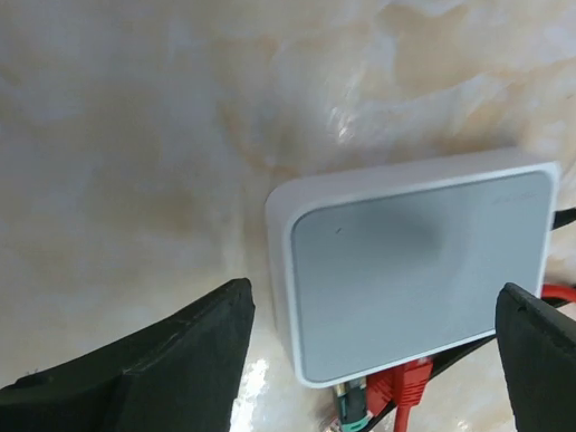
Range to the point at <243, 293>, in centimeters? Looks like 14 centimeters.
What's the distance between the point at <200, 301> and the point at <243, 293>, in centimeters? Around 2 centimeters.
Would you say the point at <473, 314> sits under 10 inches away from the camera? Yes
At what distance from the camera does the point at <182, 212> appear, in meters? About 0.15 meters from the camera.
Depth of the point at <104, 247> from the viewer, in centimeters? The depth is 15 centimeters.
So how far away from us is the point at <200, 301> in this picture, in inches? About 5 inches from the camera.
